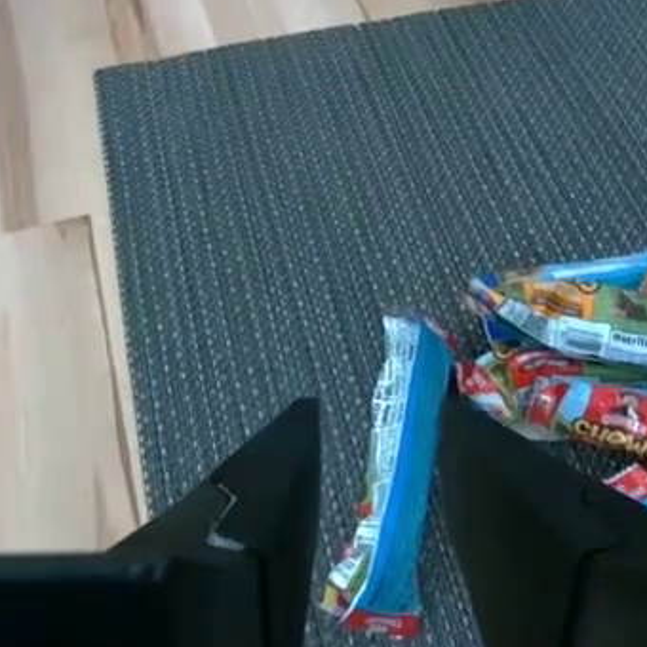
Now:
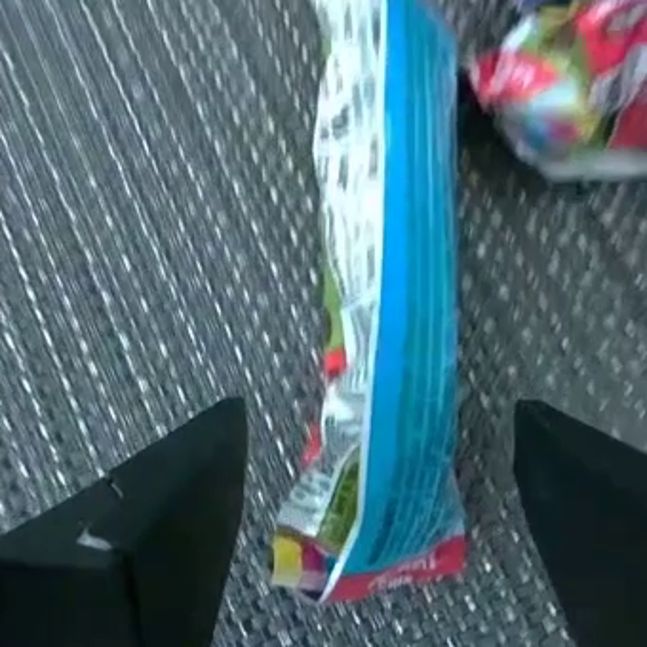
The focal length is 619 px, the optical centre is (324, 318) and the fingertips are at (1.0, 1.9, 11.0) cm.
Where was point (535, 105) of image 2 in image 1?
[485, 398]
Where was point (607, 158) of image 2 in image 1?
[526, 428]
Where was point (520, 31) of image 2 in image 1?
[486, 356]
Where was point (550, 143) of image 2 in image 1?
[493, 417]
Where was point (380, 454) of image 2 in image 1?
[381, 552]
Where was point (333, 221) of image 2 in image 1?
[377, 439]
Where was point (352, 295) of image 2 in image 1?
[380, 477]
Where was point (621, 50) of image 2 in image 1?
[531, 378]
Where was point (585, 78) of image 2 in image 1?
[511, 389]
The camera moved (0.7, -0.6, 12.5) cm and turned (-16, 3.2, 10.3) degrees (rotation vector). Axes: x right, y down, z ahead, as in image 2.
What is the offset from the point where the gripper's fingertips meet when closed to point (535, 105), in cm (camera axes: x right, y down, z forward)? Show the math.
Same point in image 1: (485, 398)
Lens distortion: small
With the camera's turn undone = (485, 398) rotated by (16, -3.2, -10.3) degrees = (446, 198)
Disparity in y = 198 - 105 = 93 px
Pixels from centre = 198 - 318 = -120 px
Depth = (focal length * move down - pixels from centre * move ahead) / disparity = (619 * (-0.6) - (-120) * 12.5) / 93 = (-371.4 - (-1500)) / 93 = 1128.6 / 93 = 12.1 cm
Right of the camera = (x - centre x) * depth / focal length = (535 - 324) * 12.1 / 619 = 4.1 cm
Down from the camera = (y - centre y) * depth / focal length = (105 - 318) * 12.1 / 619 = -4.2 cm
Offset = (right, down, depth) - fingertips = (4.1, -4.2, 12.1) - (1.0, 1.9, 11.0) = (3.1, -6.1, 1.1) cm
Between the fingers? no
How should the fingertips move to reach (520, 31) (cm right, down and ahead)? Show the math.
Same point in image 1: (486, 356)
Lens distortion: small
With the camera's turn undone = (486, 356) rotated by (16, -3.2, -10.3) degrees = (442, 155)
Disparity in y = 155 - 31 = 124 px
Pixels from centre = 155 - 318 = -163 px
Depth = (focal length * move down - pixels from centre * move ahead) / disparity = (619 * (-0.6) - (-163) * 12.5) / 124 = (-371.4 - (-2037.5)) / 124 = 1666.1 / 124 = 13.4 cm
Right of the camera = (x - centre x) * depth / focal length = (520 - 324) * 13.4 / 619 = 4.2 cm
Down from the camera = (y - centre y) * depth / focal length = (31 - 318) * 13.4 / 619 = -6.2 cm
Offset = (right, down, depth) - fingertips = (4.2, -6.2, 13.4) - (1.0, 1.9, 11.0) = (3.2, -8.1, 2.4) cm
Between the fingers? no
